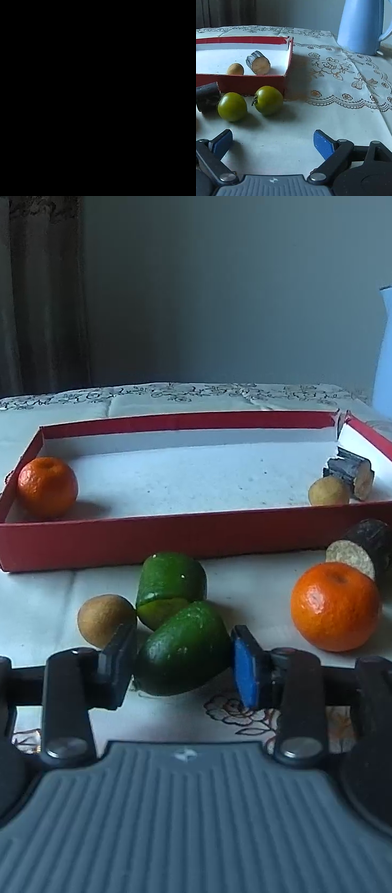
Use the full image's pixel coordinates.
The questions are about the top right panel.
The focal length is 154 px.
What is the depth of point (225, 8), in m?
1.053
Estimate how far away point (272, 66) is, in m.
0.295
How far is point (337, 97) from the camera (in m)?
0.225
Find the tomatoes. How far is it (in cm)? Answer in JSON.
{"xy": [232, 106], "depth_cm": 16.7}
